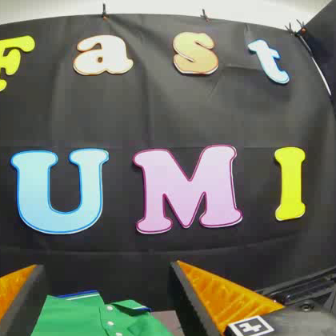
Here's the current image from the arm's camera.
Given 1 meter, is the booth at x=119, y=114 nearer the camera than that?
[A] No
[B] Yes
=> B
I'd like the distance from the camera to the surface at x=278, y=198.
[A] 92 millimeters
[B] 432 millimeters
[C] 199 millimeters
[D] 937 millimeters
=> D
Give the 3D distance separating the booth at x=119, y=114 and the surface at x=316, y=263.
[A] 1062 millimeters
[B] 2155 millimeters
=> A
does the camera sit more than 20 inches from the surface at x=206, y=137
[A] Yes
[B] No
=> A
